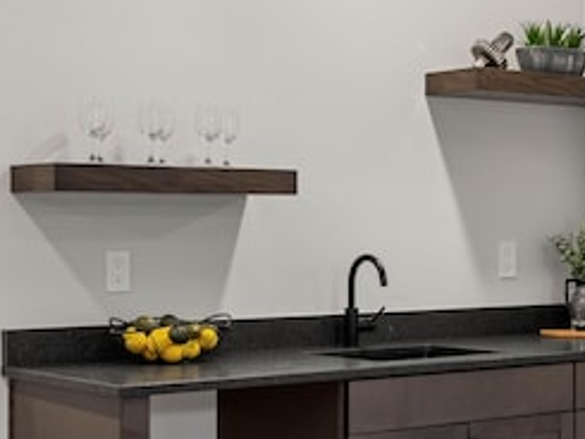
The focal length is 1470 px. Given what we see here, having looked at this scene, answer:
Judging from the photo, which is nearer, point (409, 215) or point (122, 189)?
point (122, 189)

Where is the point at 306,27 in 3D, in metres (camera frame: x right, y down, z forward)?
(0.04, -0.60, 4.60)

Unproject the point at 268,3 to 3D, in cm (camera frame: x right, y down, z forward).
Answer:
(-7, -66, 452)

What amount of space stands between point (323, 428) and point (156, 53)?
120cm

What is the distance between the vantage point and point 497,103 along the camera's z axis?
16.8 feet

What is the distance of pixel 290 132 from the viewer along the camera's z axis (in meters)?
4.56

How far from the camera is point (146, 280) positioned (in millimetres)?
4245

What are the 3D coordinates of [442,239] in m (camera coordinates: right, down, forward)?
(0.51, 0.07, 4.95)

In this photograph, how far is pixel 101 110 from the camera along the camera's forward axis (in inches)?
159

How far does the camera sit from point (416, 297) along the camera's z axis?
4.87 metres

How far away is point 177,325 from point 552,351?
1.19m

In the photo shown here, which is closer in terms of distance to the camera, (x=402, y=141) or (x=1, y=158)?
(x=1, y=158)

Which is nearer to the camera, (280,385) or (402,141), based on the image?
(280,385)

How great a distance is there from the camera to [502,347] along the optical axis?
4657 millimetres

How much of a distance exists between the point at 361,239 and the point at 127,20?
1056 mm

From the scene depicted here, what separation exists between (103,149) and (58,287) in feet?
1.35

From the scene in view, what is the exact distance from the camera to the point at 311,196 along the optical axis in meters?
4.61

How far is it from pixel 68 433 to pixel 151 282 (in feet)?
2.17

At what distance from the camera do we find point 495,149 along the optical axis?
201 inches

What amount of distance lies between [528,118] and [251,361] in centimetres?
163

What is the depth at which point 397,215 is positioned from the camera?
481 centimetres
